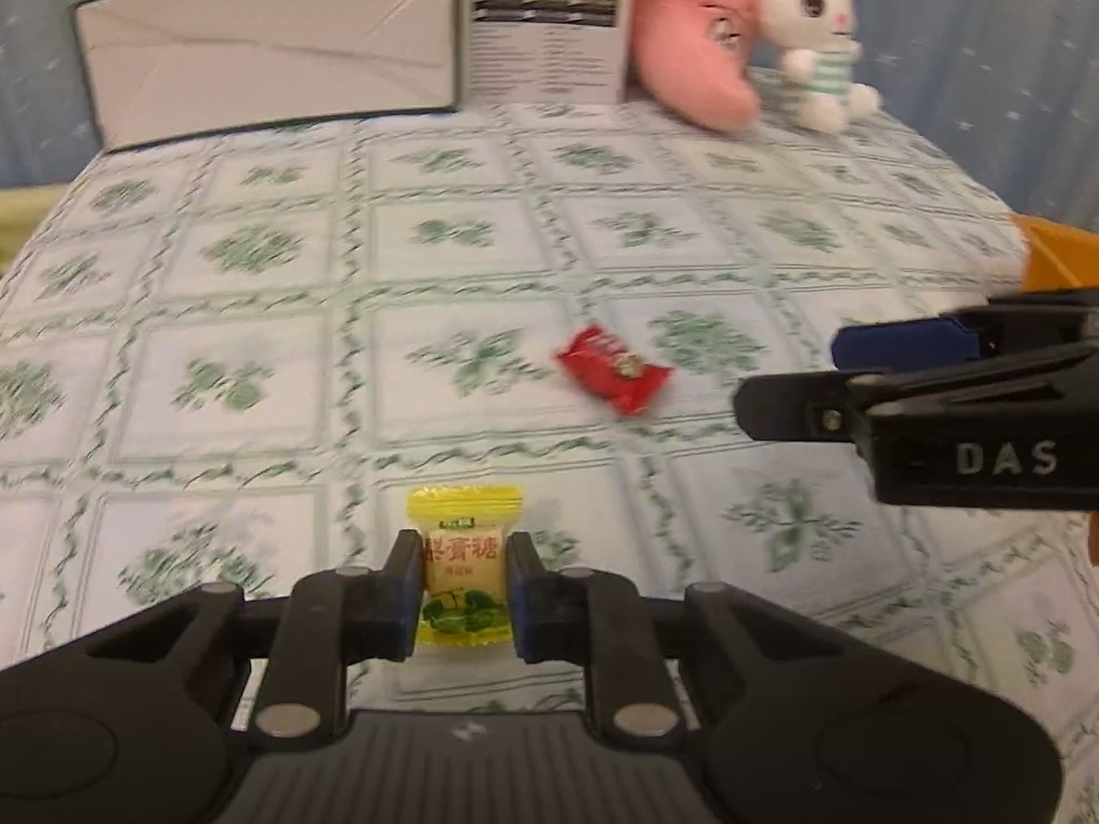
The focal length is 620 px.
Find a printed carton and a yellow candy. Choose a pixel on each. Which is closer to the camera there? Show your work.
Printed carton: pixel (551, 3), depth ≈ 37.4 cm
Yellow candy: pixel (465, 564), depth ≈ 14.7 cm
Depths: 14.7 < 37.4
Answer: yellow candy
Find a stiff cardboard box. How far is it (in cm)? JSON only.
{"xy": [272, 44], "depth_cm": 35.0}
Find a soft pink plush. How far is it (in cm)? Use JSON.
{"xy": [698, 28], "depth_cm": 39.1}
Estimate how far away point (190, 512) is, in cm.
18.8
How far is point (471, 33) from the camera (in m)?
0.386
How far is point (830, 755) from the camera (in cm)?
4.8
